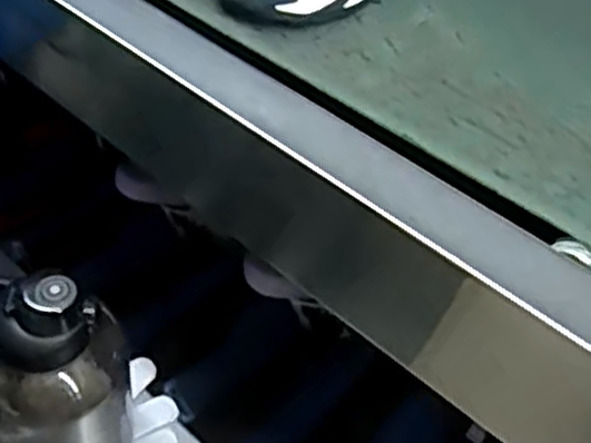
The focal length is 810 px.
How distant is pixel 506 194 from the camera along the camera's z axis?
0.394 meters

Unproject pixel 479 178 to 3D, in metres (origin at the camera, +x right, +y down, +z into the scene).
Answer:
(0.088, -0.022, 0.400)

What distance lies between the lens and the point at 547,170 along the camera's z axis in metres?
0.405

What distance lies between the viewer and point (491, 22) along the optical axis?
0.481 meters

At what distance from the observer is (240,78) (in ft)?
1.360

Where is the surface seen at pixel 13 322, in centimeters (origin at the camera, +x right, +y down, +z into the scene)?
(-18.7, 6.6, 53.2)

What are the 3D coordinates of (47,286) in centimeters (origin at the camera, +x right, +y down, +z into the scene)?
(-16.3, 4.2, 52.7)

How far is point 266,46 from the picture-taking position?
447 millimetres

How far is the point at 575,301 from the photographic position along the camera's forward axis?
1.176 feet

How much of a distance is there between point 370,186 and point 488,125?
0.257 feet

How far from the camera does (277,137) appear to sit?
406 millimetres

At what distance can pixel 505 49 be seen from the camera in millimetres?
468

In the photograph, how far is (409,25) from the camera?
0.479 meters
